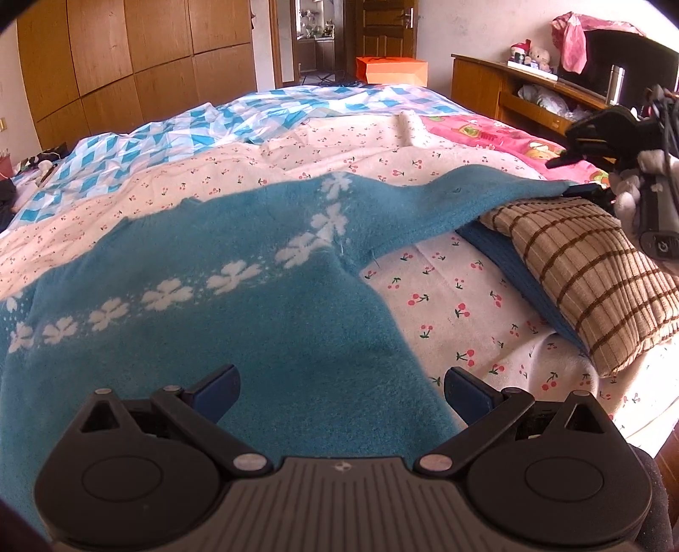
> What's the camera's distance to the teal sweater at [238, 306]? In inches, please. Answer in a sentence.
The camera is 10.6 inches from the teal sweater at [238, 306].
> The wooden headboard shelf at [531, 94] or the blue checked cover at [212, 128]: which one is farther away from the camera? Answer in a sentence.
It would be the wooden headboard shelf.
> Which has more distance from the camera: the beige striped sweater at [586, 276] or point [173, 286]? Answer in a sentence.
Point [173, 286] is the farther one.
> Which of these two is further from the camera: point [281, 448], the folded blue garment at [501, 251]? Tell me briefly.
Farther: the folded blue garment at [501, 251]
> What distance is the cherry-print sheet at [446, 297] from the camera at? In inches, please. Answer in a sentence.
The cherry-print sheet at [446, 297] sits about 10.5 inches away.
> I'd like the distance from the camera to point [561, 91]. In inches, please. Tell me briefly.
32.3 inches.
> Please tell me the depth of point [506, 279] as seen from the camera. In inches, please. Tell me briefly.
11.5 inches.
